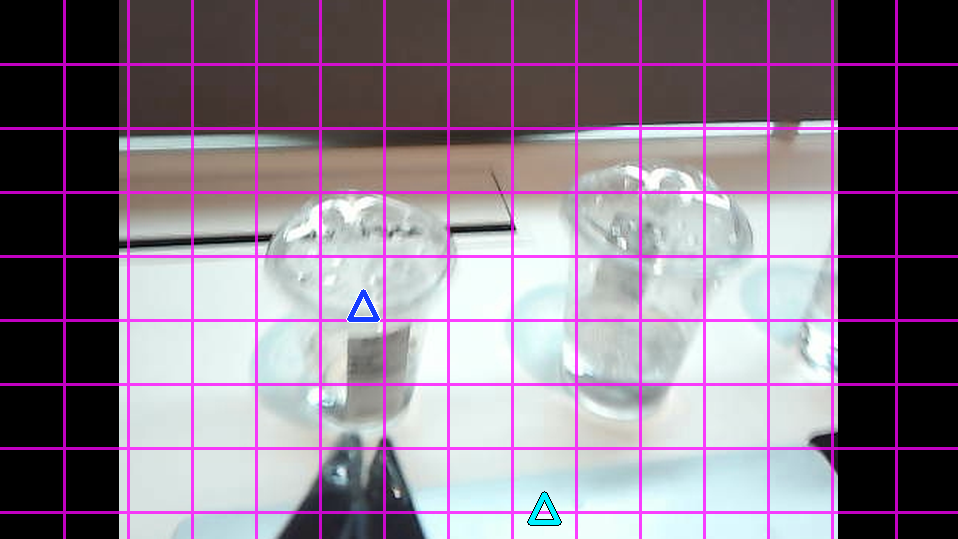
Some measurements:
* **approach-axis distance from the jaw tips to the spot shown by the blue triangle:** 7.5 inches
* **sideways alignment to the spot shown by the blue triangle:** 1.0 inches left
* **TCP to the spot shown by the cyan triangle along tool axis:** 6.0 inches
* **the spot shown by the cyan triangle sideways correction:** 2.4 inches right
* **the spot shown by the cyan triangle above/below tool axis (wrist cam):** 8.6 inches down
